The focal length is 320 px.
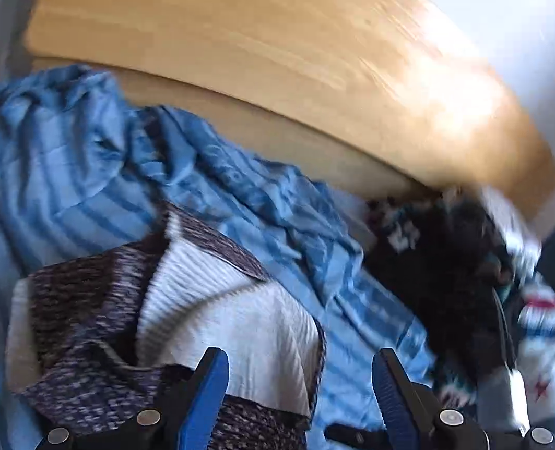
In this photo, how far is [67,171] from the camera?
31.6 centimetres

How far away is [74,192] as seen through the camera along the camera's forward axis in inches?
12.42

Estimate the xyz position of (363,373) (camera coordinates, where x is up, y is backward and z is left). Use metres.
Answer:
(-0.187, -0.365, -0.108)

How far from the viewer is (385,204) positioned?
61.1cm

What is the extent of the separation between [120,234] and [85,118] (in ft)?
0.56

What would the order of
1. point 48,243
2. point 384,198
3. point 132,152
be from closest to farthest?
point 48,243 < point 132,152 < point 384,198

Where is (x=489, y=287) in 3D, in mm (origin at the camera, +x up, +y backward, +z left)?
(-95, -443, -352)

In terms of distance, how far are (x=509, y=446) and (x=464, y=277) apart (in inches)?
19.22

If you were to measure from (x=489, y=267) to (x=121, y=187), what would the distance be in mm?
561

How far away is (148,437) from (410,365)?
1.413ft

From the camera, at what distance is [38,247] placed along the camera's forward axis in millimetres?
257

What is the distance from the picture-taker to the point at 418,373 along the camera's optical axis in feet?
1.30

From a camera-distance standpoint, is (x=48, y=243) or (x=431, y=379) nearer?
(x=48, y=243)

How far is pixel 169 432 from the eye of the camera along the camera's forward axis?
6.6 centimetres

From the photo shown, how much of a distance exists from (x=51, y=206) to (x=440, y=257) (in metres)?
0.57

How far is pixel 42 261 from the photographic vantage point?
25.1 centimetres

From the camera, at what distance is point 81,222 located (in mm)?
304

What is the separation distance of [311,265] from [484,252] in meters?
0.31

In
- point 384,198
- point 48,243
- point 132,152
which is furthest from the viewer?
point 384,198

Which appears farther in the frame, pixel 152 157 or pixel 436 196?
pixel 436 196

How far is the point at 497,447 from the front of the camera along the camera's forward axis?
5.3 centimetres

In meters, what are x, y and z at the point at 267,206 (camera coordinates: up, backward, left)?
(0.026, -0.445, 0.015)

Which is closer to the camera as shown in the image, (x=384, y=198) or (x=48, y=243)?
(x=48, y=243)
